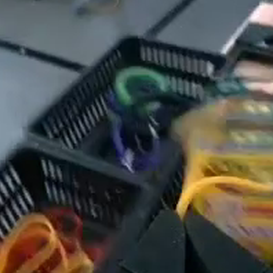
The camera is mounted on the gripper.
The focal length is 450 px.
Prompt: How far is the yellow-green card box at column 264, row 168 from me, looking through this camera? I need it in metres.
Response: 0.241 m.

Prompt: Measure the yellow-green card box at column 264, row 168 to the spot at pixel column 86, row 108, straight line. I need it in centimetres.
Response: 19.7 cm.

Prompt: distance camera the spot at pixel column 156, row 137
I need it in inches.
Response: 14.7 in.

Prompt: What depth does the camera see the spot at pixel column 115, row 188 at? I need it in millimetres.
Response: 305 mm.

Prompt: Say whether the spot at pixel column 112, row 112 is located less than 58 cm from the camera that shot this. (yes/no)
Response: Yes.

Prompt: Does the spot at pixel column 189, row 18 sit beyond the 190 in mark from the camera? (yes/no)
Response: No.

